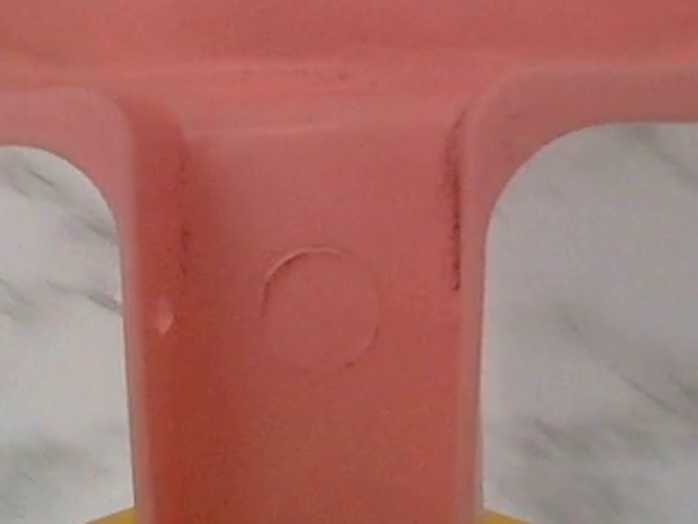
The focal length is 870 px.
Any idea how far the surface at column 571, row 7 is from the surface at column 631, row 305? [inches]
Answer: 8.4 inches.
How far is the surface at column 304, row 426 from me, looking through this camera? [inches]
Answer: 2.7 inches.
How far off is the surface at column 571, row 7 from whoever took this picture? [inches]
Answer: 3.9 inches.
